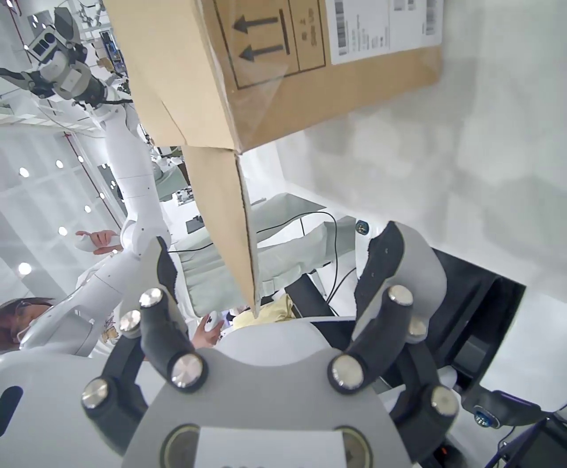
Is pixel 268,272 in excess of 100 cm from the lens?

No.

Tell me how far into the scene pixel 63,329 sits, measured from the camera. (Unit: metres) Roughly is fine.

0.41 m.

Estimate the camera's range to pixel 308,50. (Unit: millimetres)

94 mm.

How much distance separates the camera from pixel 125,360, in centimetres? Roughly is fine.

7 cm.

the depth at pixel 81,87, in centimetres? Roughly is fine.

35 cm.

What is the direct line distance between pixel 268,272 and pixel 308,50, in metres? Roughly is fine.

0.72 m.

